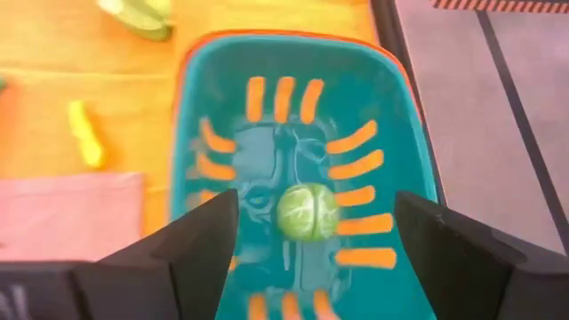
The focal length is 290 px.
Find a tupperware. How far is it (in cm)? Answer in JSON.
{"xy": [302, 133], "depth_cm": 28.3}
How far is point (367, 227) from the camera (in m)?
0.255
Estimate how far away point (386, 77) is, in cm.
21.2
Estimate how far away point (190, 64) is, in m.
0.185
